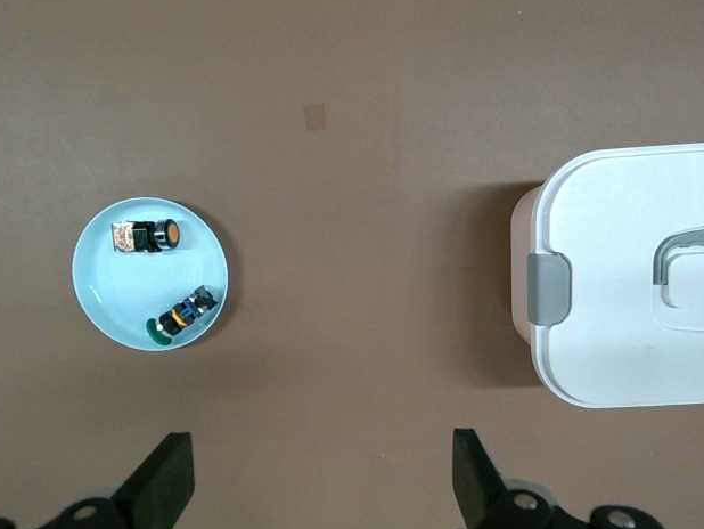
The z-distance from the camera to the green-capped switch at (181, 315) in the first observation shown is 510 mm.
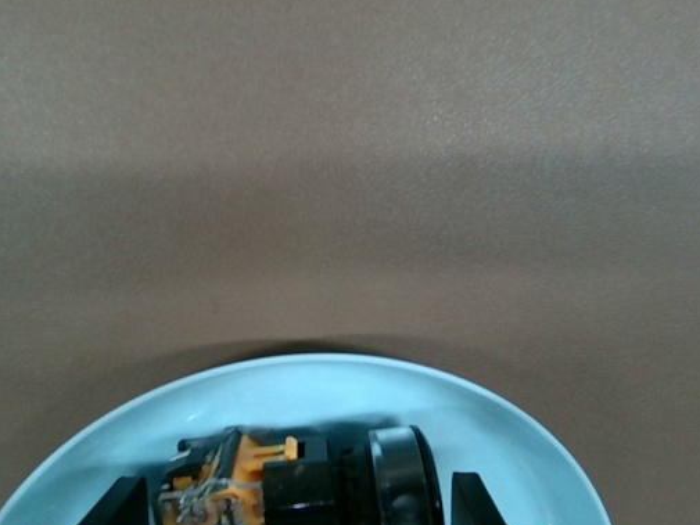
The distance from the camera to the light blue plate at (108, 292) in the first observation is 541 mm.
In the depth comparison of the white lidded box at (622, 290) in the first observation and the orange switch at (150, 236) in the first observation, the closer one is the white lidded box.
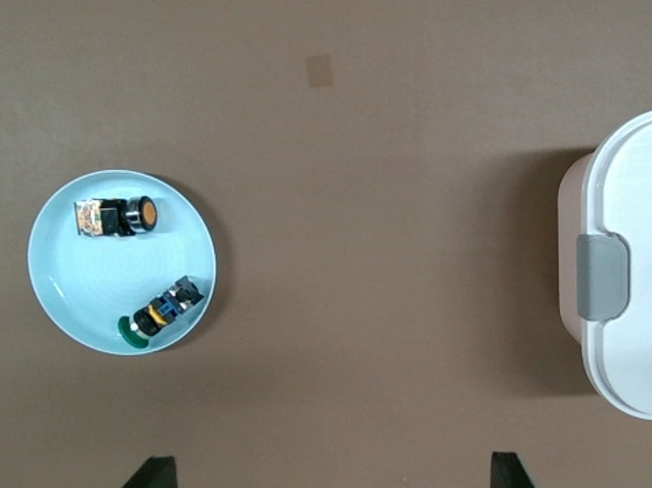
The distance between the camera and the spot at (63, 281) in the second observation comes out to 136 mm.
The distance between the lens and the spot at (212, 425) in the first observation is 567 mm.
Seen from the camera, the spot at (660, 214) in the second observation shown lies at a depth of 157 mm.
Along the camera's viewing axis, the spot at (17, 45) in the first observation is 512 mm out.
